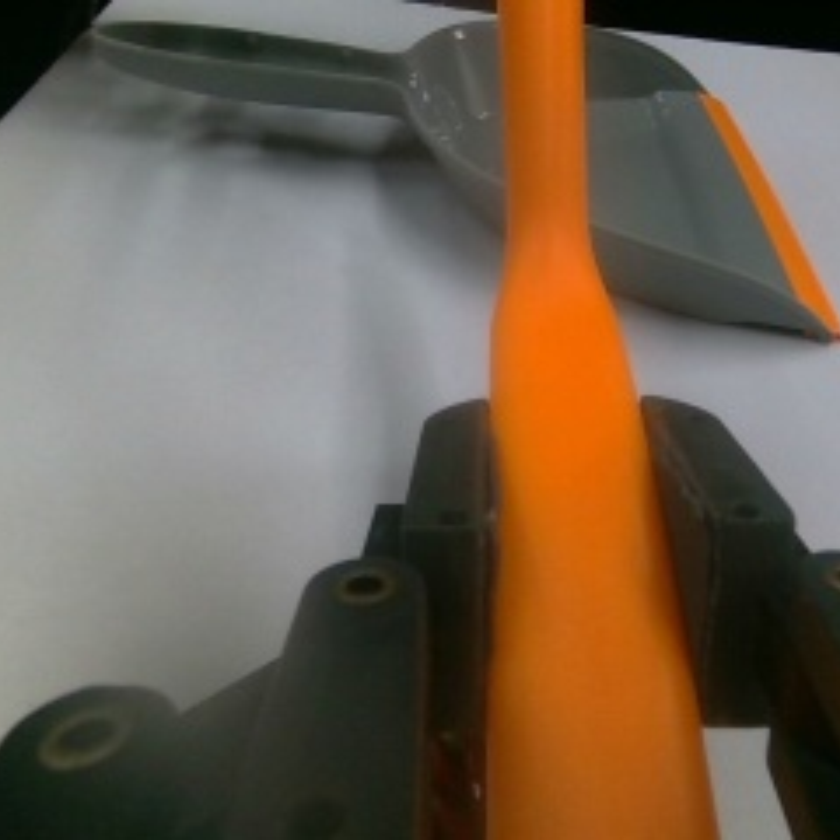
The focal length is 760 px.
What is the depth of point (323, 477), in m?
0.180
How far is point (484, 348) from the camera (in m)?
0.221
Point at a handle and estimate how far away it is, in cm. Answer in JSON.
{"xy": [204, 61], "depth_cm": 25.4}
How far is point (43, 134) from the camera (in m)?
0.280
